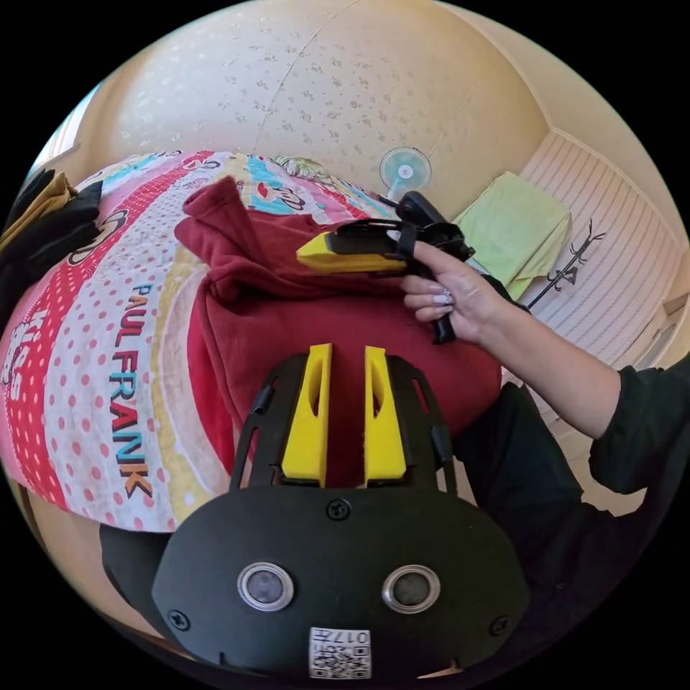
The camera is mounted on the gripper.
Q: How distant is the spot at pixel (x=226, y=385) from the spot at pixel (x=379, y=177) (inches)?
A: From the spot at pixel (x=379, y=177) to the spot at pixel (x=226, y=385) it is 82.8 inches.
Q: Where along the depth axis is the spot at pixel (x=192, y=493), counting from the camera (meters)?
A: From where the picture was taken, the spot at pixel (x=192, y=493) is about 0.089 meters away.
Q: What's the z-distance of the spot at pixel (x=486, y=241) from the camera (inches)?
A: The camera is separated from the spot at pixel (x=486, y=241) by 69.7 inches.
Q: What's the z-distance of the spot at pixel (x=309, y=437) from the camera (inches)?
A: The spot at pixel (x=309, y=437) is at a depth of 2.9 inches.
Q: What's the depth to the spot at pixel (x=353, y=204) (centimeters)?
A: Seen from the camera, the spot at pixel (x=353, y=204) lies at a depth of 83.5 centimeters.
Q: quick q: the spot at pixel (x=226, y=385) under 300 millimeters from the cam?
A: yes
